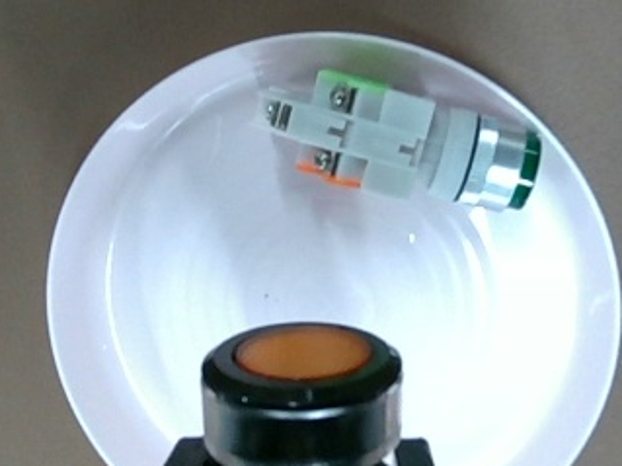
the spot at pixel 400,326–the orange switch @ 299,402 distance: 0.140 m
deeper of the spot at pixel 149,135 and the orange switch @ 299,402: The spot at pixel 149,135
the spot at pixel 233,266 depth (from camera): 0.258 m
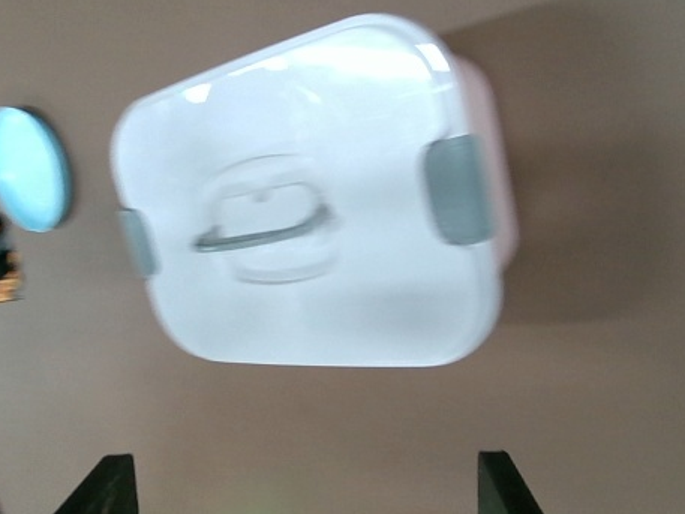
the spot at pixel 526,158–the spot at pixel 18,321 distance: 0.942 m
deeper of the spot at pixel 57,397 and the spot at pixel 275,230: The spot at pixel 57,397
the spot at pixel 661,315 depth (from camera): 0.452 m
